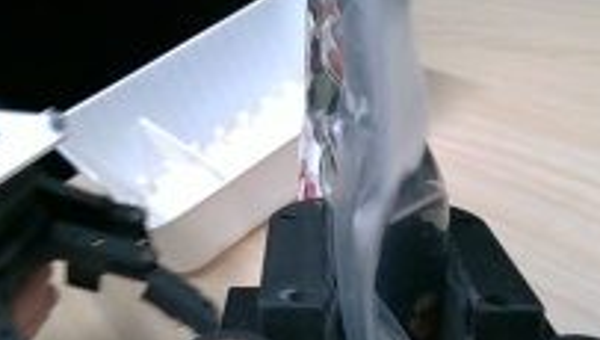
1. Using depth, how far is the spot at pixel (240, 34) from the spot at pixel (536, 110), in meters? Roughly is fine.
About 0.25 meters.
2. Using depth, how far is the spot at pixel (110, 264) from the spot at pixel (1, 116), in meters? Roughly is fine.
About 0.08 meters.
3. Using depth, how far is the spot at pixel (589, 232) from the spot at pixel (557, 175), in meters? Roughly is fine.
About 0.05 meters.
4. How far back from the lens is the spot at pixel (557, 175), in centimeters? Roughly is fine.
About 37 centimeters.
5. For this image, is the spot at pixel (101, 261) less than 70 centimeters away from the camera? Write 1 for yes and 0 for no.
1
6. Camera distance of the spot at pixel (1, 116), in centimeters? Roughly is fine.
About 25 centimeters.
